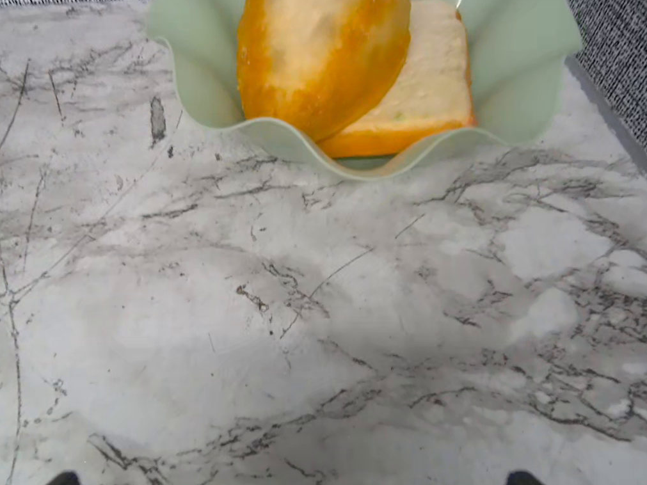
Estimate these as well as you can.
The camera is separated from the point at x=317, y=228 by 23 cm.
Measured point to point, the point at x=317, y=228 and the point at x=52, y=429 are 15 cm apart.
Comparing how far the point at x=407, y=484 and the point at x=96, y=79 are from the camera, the nearer is the point at x=407, y=484.
The photo places the point at x=127, y=479 at a depth of 16 cm.
A string stretched from the point at x=355, y=121 to the point at x=96, y=79 would measure 20 cm.
The z-distance from the camera to the point at x=52, y=429 is 17 cm.
The depth at the point at x=355, y=121 is 22 cm.
The range from the camera to the point at x=514, y=382 is 19 cm.
